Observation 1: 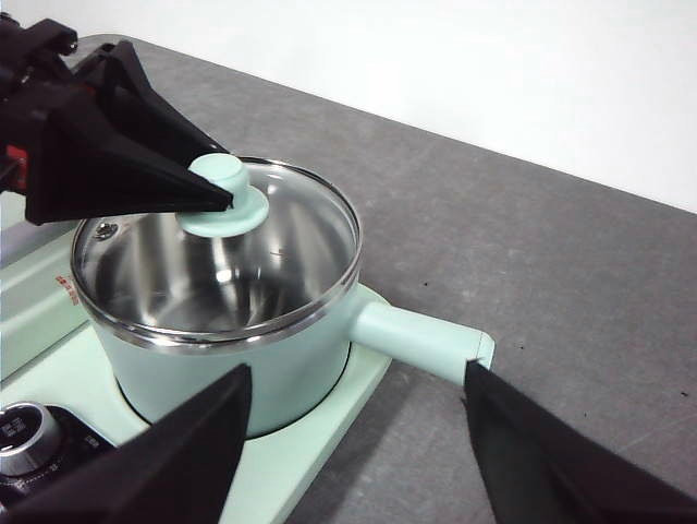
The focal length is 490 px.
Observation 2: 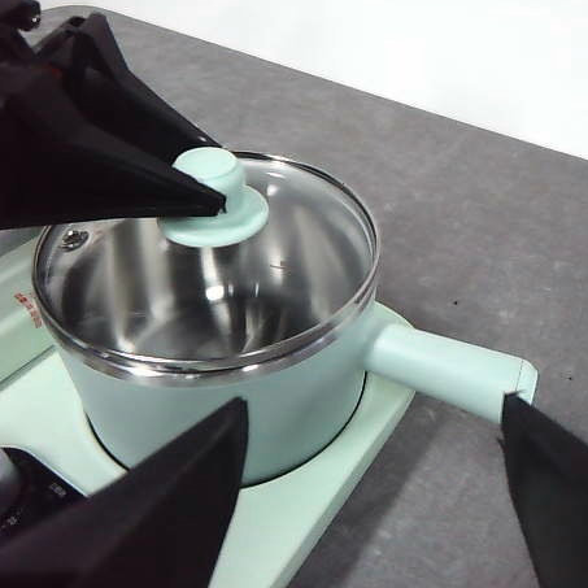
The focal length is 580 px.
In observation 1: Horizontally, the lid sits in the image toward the left.
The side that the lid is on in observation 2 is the left.
